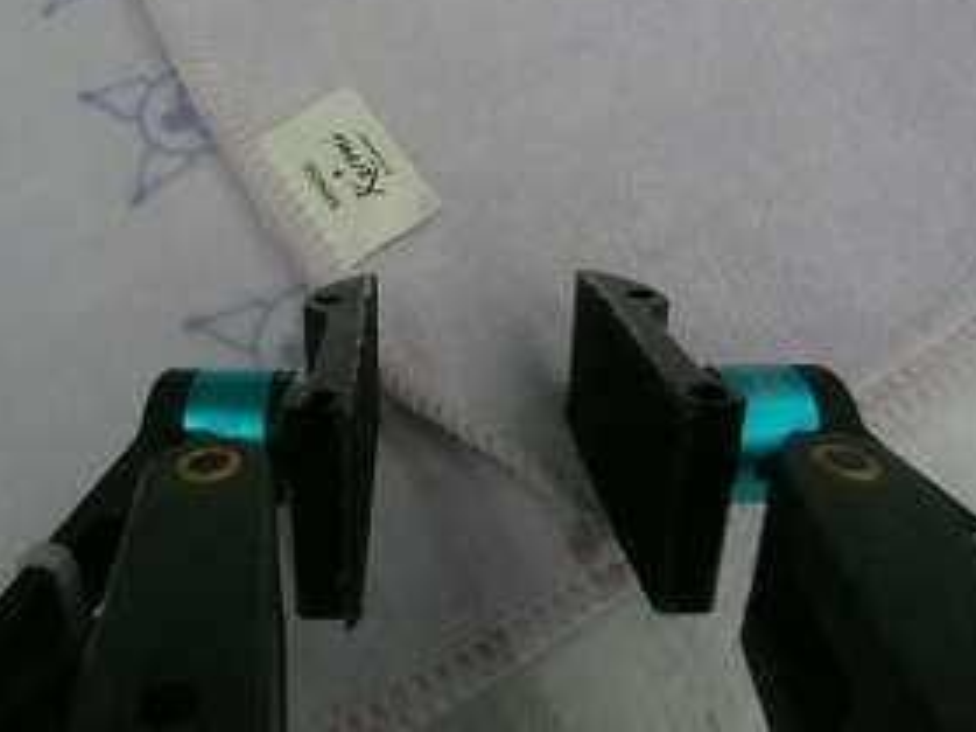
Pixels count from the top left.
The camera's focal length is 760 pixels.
Looking at the white label @ (334,152), how wide is it?
[1] 1.1 cm
[2] 5.1 cm
[3] 2.3 cm
[4] 11.1 cm
[3] 2.3 cm

Taking depth into account, what's the distance between the cloth @ (778,106) and the white label @ (334,152)?
[1] 24.4 cm
[2] 15.3 cm
[3] 9.5 cm
[4] 39.2 cm
[3] 9.5 cm

